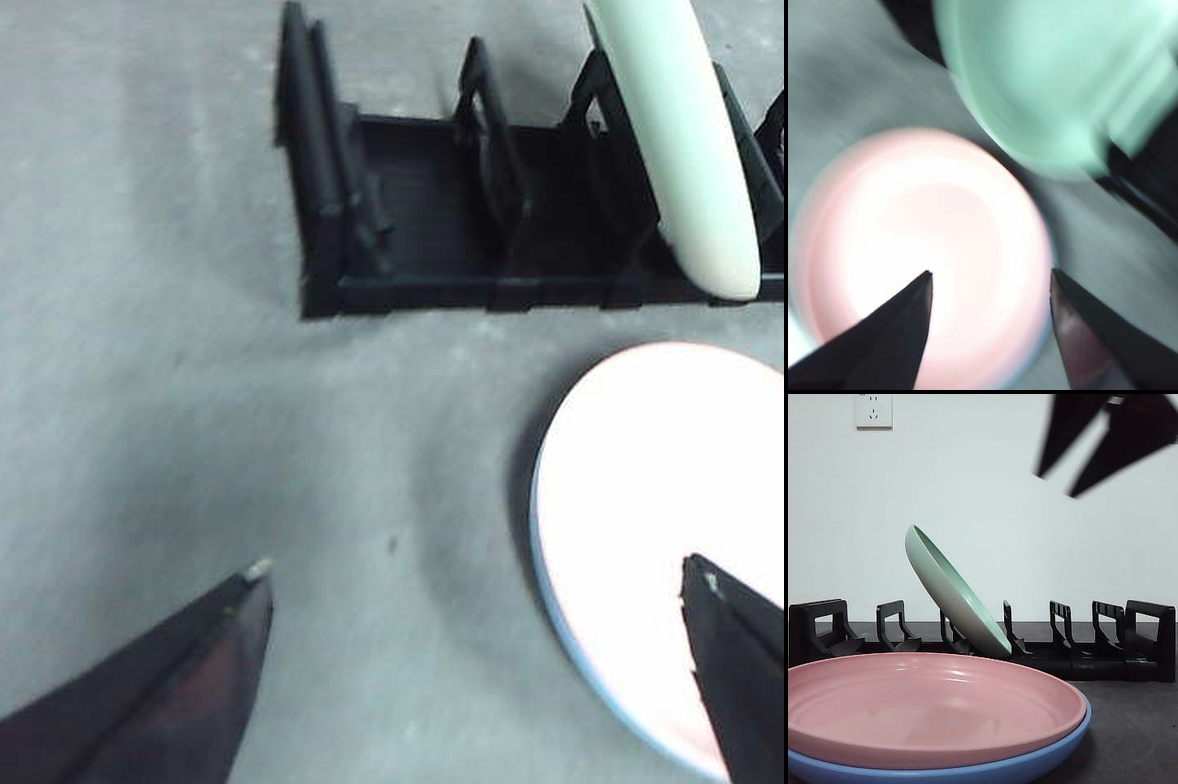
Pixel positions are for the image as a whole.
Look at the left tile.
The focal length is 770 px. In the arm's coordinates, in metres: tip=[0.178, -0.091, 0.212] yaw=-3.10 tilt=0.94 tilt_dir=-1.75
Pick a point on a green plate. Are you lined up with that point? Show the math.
Green plate: at (676, 137)
Where the gripper would land, going straight down: (334, 748)
Error right in the picture ≈ 0.093 m
Error up in the picture ≈ 0.197 m
Picture right, in the arm's axes = (cos(yaw), sin(yaw)) = (cos(-3.10), sin(-3.10)) = (-0.999, -0.042)
Picture up, in the arm's axes = (-sin(yaw), cos(yaw)) = (0.042, -0.999)
Move = error right × picture right + error up × picture up = 0.093 × (-0.999, -0.042) + 0.197 × (0.042, -0.999) = (-0.085, -0.201) m
Target = tip + move = (0.178, -0.091) + (-0.085, -0.201) = (0.093, -0.292) m
Distance to move = √((-0.085)² + (-0.201)²) = 0.218 m
Lined up (within 0.02 m)? 0.218 ≥ 0.02, so no
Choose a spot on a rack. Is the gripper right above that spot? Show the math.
Rack: at (601, 210)
Where the gripper would land, going straight down: (334, 748)
Error right in the picture ≈ 0.112 m
Error up in the picture ≈ 0.258 m
Picture right, in the arm's axes = (cos(yaw), sin(yaw)) = (cos(-3.10), sin(-3.10)) = (-0.999, -0.042)
Picture up, in the arm's axes = (-sin(yaw), cos(yaw)) = (0.042, -0.999)
Move = error right × picture right + error up × picture up = 0.112 × (-0.999, -0.042) + 0.258 × (0.042, -0.999) = (-0.101, -0.262) m
Target = tip + move = (0.178, -0.091) + (-0.101, -0.262) = (0.077, -0.353) m
Distance to move = √((-0.101)² + (-0.262)²) = 0.281 m
Lined up (within 0.02 m)? 0.281 ≥ 0.02, so no
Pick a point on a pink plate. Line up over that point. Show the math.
Pink plate: at (737, 531)
Where the gripper would land, going straight down: (334, 748)
Error right in the picture ≈ 0.185 m
Error up in the picture ≈ 0.100 m
Picture right, in the arm's axes = (cos(yaw), sin(yaw)) = (cos(-3.10), sin(-3.10)) = (-0.999, -0.042)
Picture up, in the arm's axes = (-sin(yaw), cos(yaw)) = (0.042, -0.999)
Move = error right × picture right + error up × picture up = 0.185 × (-0.999, -0.042) + 0.100 × (0.042, -0.999) = (-0.181, -0.108) m
Target = tip + move = (0.178, -0.091) + (-0.181, -0.108) = (-0.003, -0.199) m
Distance to move = √((-0.181)² + (-0.108)²) = 0.211 m
Lined up before moving (within 0.02 m)? 0.211 ≥ 0.02, so no
